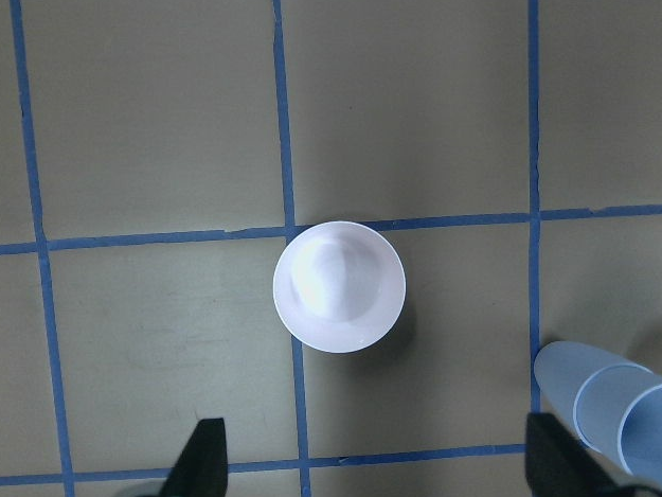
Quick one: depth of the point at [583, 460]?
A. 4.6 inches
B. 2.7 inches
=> A
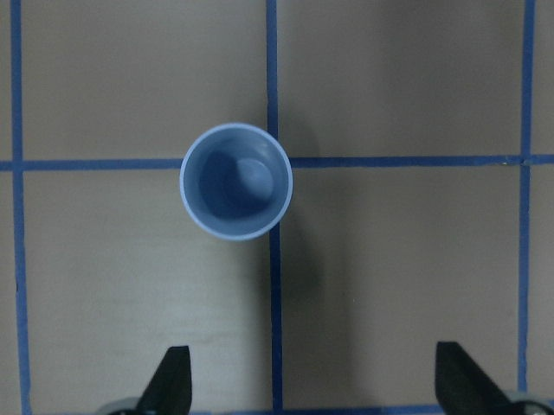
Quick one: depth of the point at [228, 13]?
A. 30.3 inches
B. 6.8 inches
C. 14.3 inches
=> C
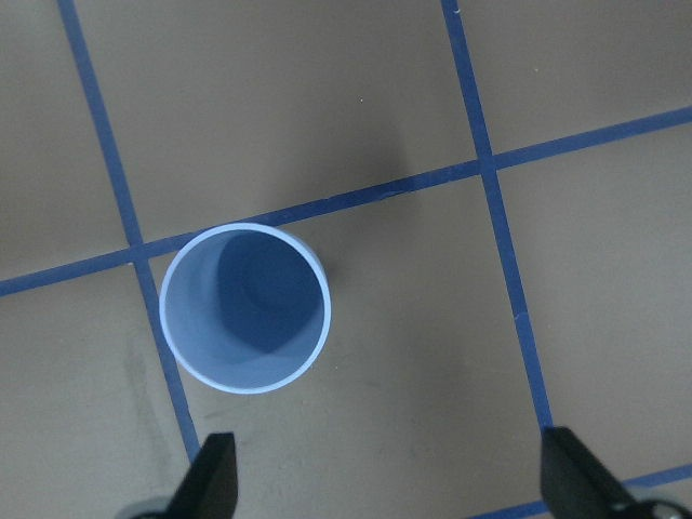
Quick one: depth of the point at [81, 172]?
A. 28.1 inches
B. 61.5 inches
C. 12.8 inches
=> C
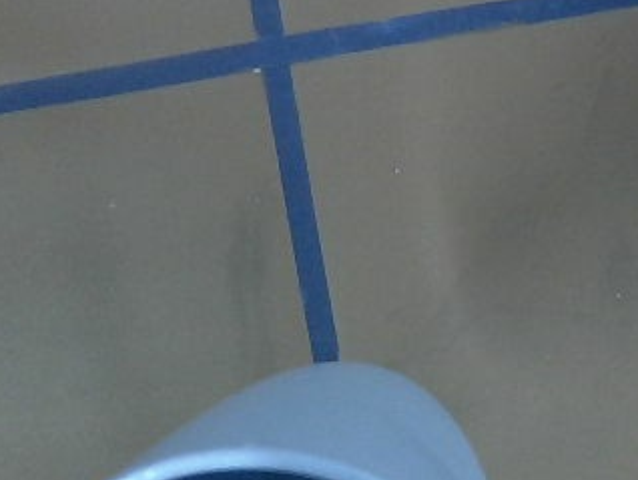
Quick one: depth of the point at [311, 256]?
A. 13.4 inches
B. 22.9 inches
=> A
